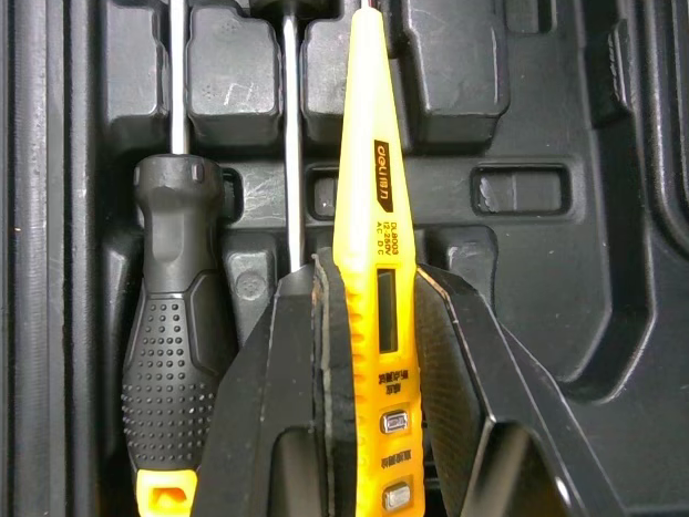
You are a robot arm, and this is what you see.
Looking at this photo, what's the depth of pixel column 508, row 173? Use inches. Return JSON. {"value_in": 5.0}
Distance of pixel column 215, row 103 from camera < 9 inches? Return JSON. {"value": true}
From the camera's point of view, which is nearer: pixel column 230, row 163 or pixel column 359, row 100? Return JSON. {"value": "pixel column 359, row 100"}
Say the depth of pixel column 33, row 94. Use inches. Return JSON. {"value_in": 4.0}
